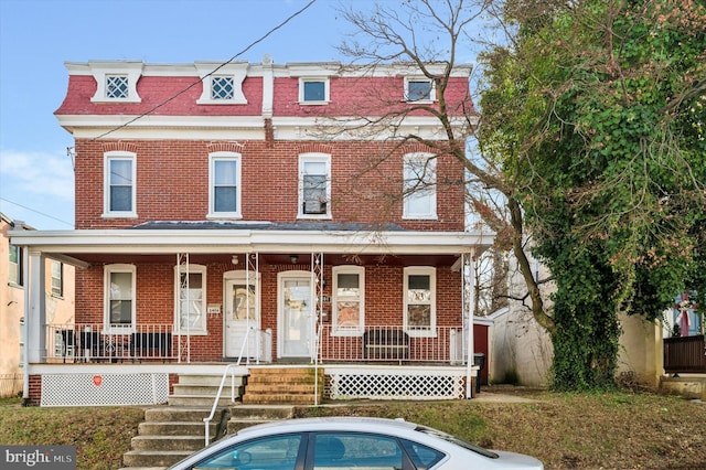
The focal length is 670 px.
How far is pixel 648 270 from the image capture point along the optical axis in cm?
1420

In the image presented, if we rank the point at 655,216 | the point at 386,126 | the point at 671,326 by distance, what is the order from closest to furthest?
the point at 655,216 → the point at 386,126 → the point at 671,326

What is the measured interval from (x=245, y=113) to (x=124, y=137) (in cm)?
337

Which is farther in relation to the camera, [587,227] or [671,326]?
[671,326]

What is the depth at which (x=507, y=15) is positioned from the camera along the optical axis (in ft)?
45.3

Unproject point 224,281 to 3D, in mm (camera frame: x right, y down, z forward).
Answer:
(-3465, 1264, 17984)

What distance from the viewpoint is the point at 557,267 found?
1487 centimetres

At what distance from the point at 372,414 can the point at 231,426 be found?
267 cm

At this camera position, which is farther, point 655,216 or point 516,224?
point 516,224

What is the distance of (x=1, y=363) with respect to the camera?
21703 millimetres

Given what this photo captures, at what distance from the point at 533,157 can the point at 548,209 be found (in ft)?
4.64

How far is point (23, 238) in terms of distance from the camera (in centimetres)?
1480

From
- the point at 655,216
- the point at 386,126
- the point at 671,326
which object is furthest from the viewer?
the point at 671,326

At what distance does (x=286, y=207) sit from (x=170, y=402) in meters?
6.54

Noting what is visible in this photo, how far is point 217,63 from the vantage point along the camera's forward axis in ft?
61.0

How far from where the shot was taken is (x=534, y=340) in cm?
2280

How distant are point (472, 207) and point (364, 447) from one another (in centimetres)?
1199

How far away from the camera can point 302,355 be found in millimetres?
17906

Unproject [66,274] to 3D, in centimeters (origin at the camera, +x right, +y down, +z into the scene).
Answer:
(-1199, 164, 2794)

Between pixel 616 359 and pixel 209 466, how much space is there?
12.0 m

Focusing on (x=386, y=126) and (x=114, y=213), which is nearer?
(x=386, y=126)

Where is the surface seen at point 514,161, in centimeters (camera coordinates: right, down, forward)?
(415, -188, 1712)

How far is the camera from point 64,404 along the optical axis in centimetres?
1477
